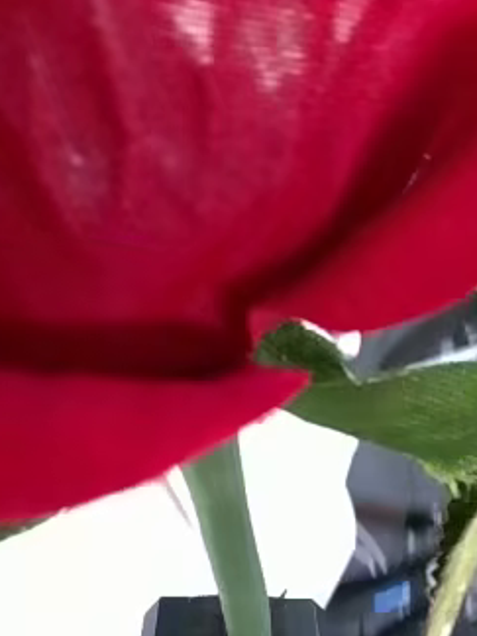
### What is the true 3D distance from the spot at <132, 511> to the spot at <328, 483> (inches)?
16.2

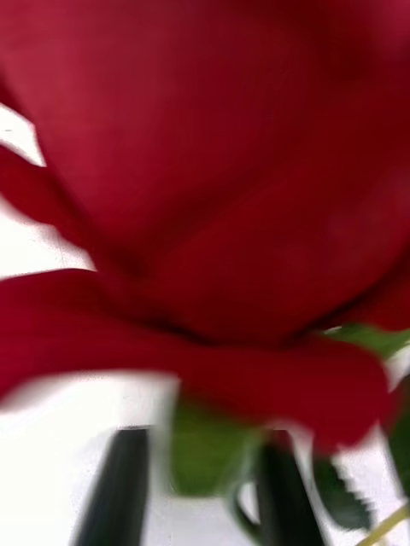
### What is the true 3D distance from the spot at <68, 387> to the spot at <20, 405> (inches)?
0.6

